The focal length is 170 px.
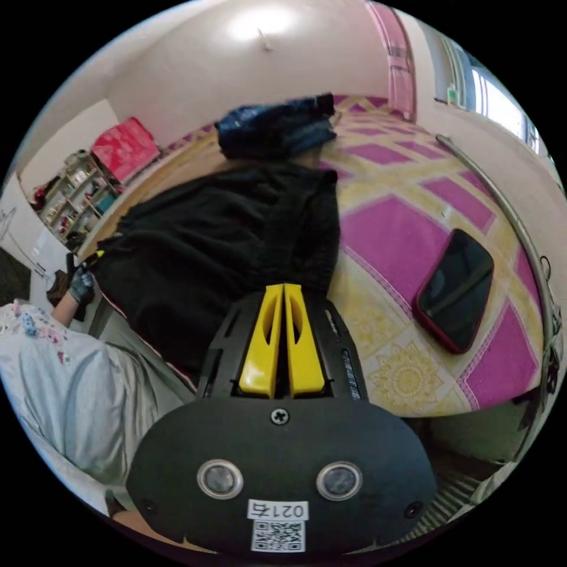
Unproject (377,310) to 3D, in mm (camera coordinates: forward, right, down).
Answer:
(162, 106, 25)

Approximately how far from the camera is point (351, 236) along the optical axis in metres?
0.21

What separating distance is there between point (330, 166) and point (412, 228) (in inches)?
9.72

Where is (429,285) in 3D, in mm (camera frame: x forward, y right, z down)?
(148, 173, -2)

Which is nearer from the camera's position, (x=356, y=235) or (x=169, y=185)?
(x=356, y=235)

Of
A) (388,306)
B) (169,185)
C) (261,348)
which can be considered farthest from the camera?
(169,185)

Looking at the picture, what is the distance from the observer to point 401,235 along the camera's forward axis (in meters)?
0.20

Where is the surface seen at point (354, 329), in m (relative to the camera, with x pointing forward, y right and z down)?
(0.159, 0.077, 0.043)

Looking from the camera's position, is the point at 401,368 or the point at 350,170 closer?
the point at 401,368

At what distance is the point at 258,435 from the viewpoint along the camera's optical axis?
38 millimetres

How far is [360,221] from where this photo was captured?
22.4 cm

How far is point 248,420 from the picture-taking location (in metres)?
0.04

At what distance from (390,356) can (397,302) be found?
61 mm

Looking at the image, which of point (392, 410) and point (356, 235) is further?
point (356, 235)

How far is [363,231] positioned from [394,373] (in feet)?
0.60

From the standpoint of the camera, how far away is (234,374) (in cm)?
6.2

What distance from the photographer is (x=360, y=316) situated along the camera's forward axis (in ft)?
0.54

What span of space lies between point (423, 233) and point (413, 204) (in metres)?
0.08

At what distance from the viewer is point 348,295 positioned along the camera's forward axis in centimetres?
17.8

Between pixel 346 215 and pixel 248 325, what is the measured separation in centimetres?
23.2

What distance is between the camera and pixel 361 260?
0.19 metres

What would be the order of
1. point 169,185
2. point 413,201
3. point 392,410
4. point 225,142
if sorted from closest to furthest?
point 392,410, point 413,201, point 225,142, point 169,185

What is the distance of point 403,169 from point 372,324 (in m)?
0.41
